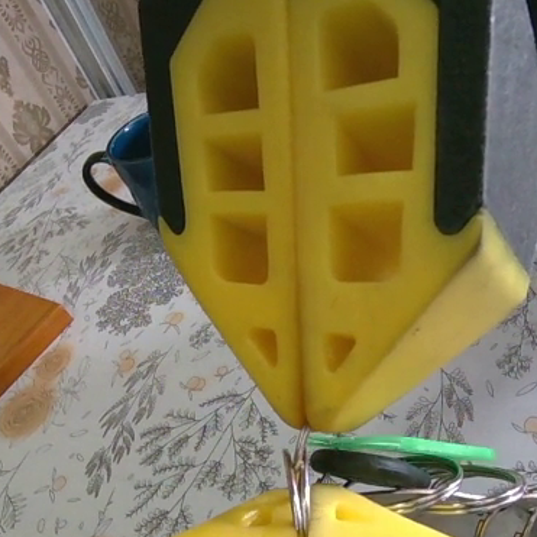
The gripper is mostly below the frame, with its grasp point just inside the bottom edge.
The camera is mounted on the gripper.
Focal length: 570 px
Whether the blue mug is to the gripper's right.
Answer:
nope
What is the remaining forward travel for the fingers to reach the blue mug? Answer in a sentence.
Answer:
That'd be 16.3 inches.
